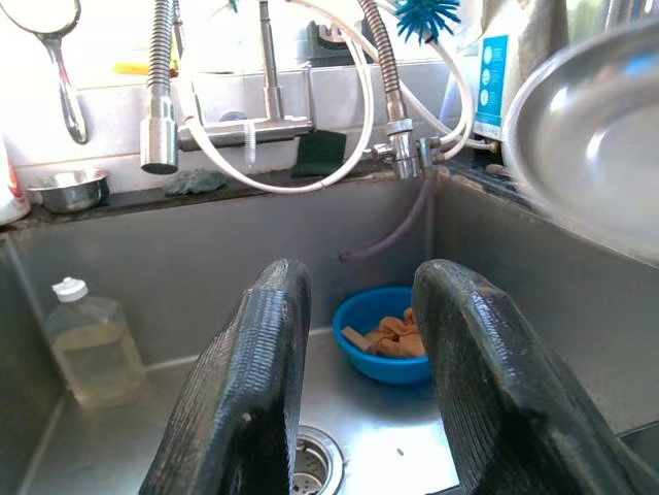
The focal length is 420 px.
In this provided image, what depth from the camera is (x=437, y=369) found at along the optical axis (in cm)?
8.7

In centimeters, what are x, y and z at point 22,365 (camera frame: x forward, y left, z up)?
(42.7, 33.0, -12.8)

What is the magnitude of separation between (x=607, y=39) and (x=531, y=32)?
0.20 m

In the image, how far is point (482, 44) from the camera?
525mm

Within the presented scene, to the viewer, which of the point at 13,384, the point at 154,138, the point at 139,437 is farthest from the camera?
the point at 139,437

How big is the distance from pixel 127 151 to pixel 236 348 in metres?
0.53

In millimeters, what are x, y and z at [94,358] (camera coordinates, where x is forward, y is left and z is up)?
(461, 274, -129)

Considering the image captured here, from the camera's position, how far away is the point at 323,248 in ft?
1.82

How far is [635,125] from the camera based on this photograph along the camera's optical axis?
248 mm

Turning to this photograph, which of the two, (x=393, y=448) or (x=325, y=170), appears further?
(x=325, y=170)

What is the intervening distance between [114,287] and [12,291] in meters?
0.10

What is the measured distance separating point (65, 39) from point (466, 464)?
0.58 m

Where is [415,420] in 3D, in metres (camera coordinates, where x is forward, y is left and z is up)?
(0.458, -0.094, -0.198)

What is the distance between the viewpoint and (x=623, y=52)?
25.4cm

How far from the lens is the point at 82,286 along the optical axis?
44.3cm

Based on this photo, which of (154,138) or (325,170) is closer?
(154,138)

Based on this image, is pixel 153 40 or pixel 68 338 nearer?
pixel 153 40

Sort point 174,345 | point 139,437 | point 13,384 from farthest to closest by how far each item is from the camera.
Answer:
point 174,345 → point 139,437 → point 13,384

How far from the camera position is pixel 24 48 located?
17.84 inches

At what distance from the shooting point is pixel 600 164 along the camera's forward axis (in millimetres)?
248

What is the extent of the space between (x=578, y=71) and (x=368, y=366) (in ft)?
1.17

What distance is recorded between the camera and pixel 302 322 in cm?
8.1

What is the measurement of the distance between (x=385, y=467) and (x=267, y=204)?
324mm
